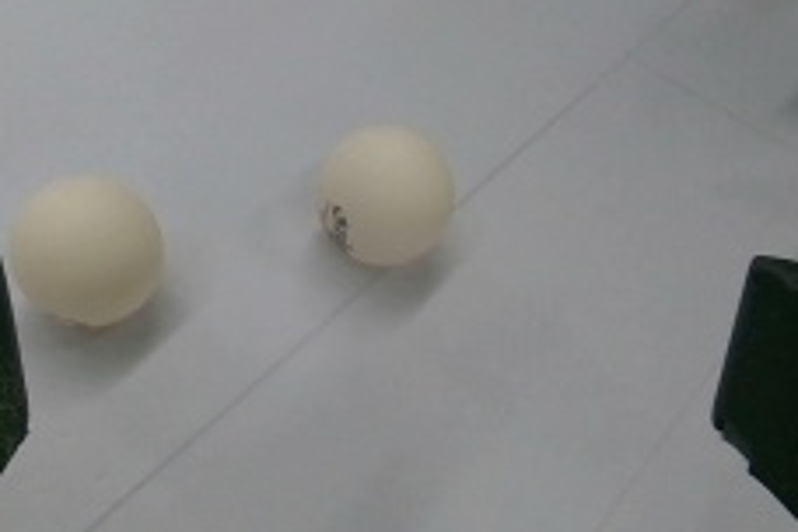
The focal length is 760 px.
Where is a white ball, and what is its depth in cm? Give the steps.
Position in the image: (89, 236)
Edge pixels: (12, 250), (162, 250)
Size in pixels = 162 - 12 = 150 px
True size ≈ 3.7 cm
Depth = focal length · true size / size in pixels = 760 · 3.7 / 150 = 18.7 cm
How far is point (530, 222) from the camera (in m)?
0.25
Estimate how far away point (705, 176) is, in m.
0.27
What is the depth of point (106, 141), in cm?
25.2
